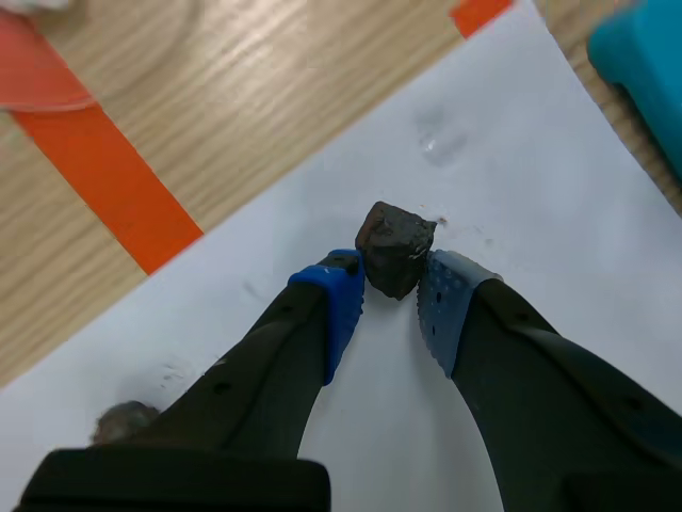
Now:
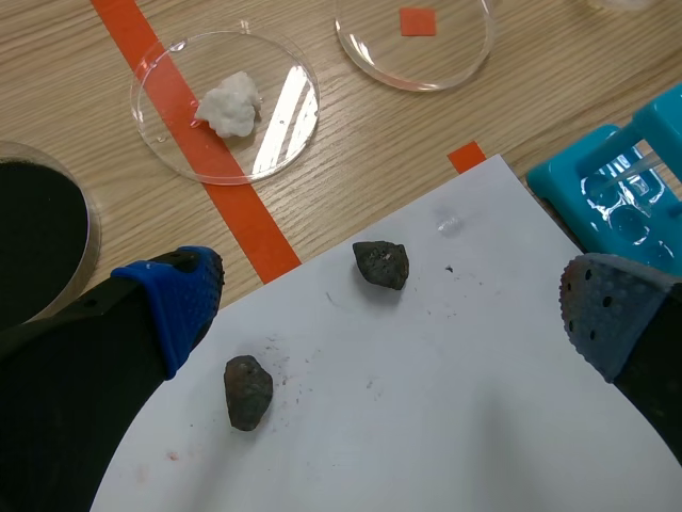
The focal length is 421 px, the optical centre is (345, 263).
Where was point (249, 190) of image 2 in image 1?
[100, 117]
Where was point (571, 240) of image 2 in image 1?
[652, 152]
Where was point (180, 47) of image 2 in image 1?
out of view
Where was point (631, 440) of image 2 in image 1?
out of view
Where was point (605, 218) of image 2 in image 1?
out of view
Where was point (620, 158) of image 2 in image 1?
out of view
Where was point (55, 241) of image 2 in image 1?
out of view
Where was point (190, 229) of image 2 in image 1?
[8, 201]
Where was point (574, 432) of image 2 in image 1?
hidden
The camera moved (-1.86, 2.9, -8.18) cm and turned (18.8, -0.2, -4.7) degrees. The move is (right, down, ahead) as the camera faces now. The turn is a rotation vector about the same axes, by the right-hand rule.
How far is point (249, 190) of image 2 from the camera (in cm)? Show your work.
In image 1: (100, 117)
Lens distortion: small
Corrected for the turn = (100, 117) rotated by (-18.8, 0.2, 4.7) degrees = (124, 243)
Shift in x = 124 - 249 = -125 px
Pixels from centre = 124 - 345 = -221 px
Depth = (focal length * move right - pixels from centre * move ahead) / shift = (421 * (-1.86) - (-221) * (-8.18)) / (-125) = (-783.06 - 1807.78) / (-125) = -2590.84 / (-125) = 20.7 cm
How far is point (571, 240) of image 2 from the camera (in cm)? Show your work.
In image 1: (652, 152)
Lens distortion: small
Corrected for the turn = (652, 152) rotated by (-18.8, 0.2, 4.7) degrees = (650, 317)
Shift in x = 650 - 571 = 79 px
Pixels from centre = 650 - 345 = 305 px
Depth = (focal length * move right - pixels from centre * move ahead) / shift = (421 * (-1.86) - 305 * (-8.18)) / 79 = (-783.06 - (-2494.9)) / 79 = 1711.84 / 79 = 21.7 cm
